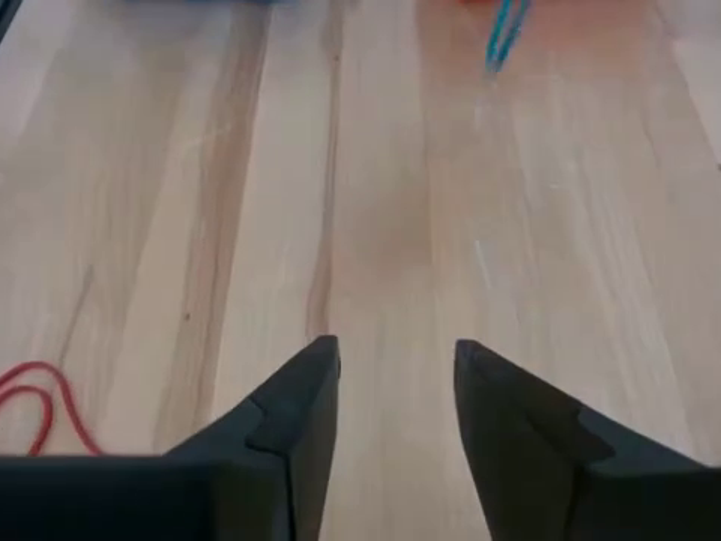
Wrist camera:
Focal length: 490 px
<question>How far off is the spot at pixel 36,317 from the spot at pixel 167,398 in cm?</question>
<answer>8.0 centimetres</answer>
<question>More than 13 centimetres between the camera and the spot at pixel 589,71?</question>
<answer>yes</answer>
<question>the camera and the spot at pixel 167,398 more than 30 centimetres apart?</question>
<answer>no</answer>
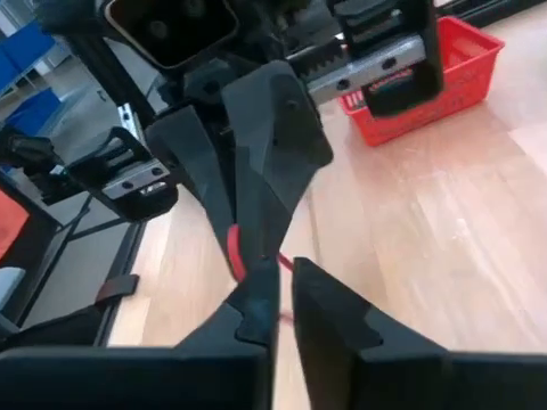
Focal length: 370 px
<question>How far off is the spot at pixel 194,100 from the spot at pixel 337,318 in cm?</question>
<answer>13.4 centimetres</answer>
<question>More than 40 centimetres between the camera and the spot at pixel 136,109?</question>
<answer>yes</answer>
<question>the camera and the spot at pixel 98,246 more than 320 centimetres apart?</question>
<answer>no</answer>
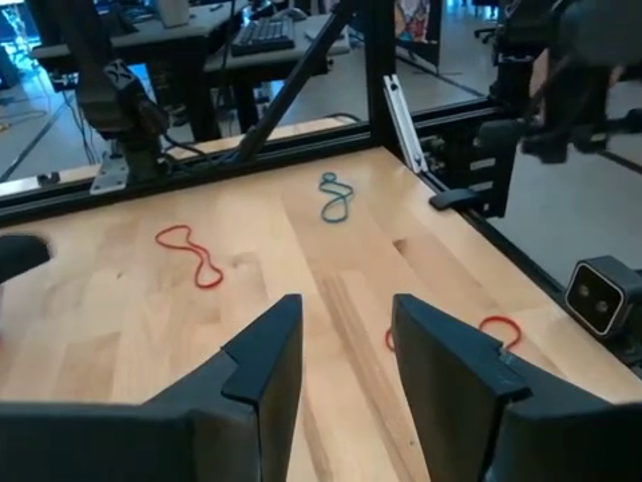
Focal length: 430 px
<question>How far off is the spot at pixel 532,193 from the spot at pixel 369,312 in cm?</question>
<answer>195.1 centimetres</answer>
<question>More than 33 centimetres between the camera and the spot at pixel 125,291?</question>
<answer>yes</answer>
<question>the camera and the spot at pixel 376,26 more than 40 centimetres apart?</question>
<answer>yes</answer>
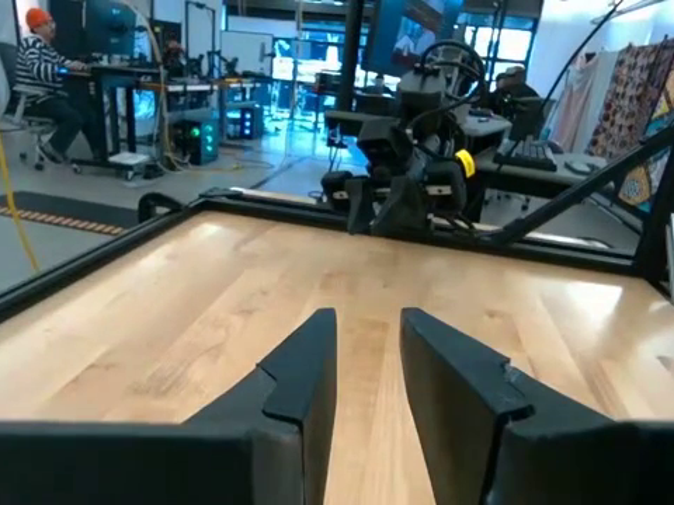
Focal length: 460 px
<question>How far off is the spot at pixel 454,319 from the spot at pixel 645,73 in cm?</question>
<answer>440.2 centimetres</answer>
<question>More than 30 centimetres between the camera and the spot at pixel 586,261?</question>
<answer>yes</answer>
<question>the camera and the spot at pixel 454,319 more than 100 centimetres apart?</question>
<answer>no</answer>
